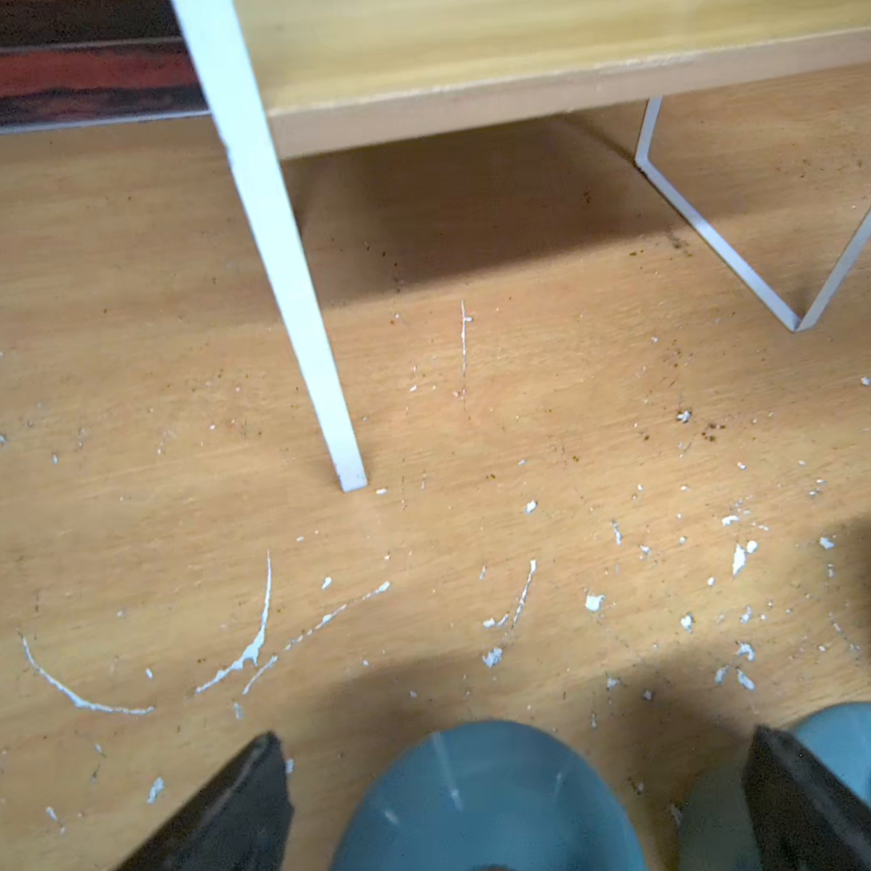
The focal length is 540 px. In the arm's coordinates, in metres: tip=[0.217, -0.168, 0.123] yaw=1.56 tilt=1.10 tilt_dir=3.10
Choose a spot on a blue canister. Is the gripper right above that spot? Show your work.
Blue canister: at (484, 832)
Where the gripper would land: (499, 787)
Error right in the picture: about -0.004 m
Error up in the picture: about -0.008 m
Picture right, in the arm's axes = (cos(yaw), sin(yaw)) = (cos(1.56), sin(1.56)) = (0.011, 1.000)
Picture up, in the arm's axes = (-sin(yaw), cos(yaw)) = (-1.000, 0.011)
Move = error right * picture right + error up * picture up = -0.004 * (0.011, 1.000) + (-0.008) * (-1.000, 0.011) = (0.008, -0.004) m
Target = tip + move = (0.217, -0.168) + (0.008, -0.004) = (0.225, -0.172) m
Distance to move = sqrt(0.008^2 + (-0.004)^2) = 0.009 m
Lined up (within 0.02 m)? 0.009 < 0.02, so yes
